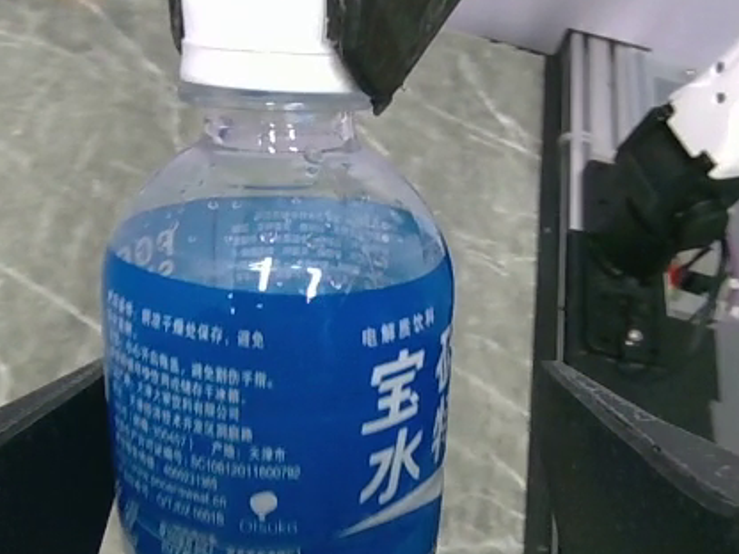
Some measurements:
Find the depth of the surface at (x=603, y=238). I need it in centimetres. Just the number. 56.5
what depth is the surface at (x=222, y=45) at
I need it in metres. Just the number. 0.099
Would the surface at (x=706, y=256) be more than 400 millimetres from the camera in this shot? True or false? true
